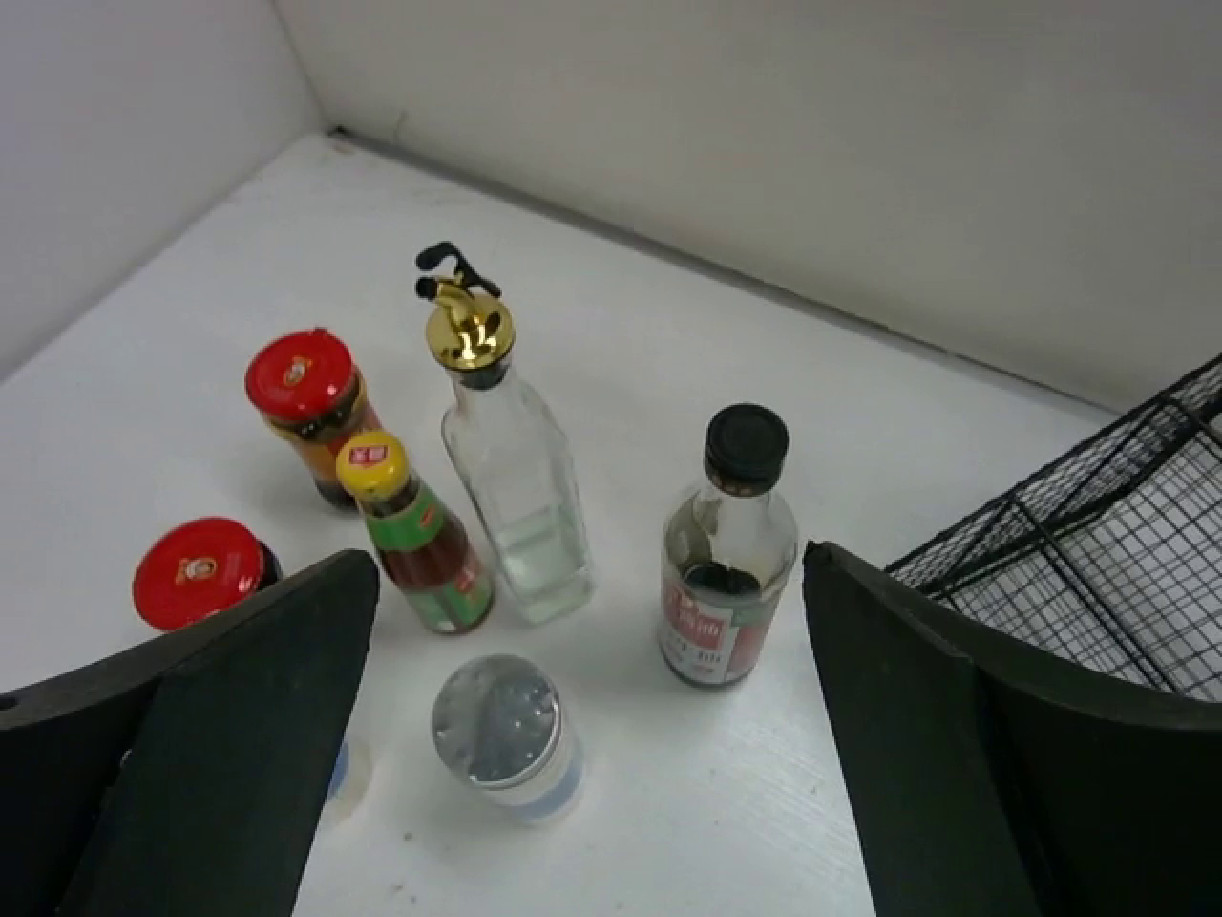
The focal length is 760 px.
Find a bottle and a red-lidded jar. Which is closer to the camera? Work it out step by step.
Bottle: pixel (506, 447), depth ≈ 34.5 cm
Red-lidded jar: pixel (302, 381), depth ≈ 45.0 cm
Comparison: 34.5 < 45.0
Answer: bottle
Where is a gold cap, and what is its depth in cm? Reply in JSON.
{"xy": [468, 333], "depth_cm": 29.4}
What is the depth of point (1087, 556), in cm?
50.3
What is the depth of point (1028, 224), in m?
0.515
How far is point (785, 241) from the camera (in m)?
0.627
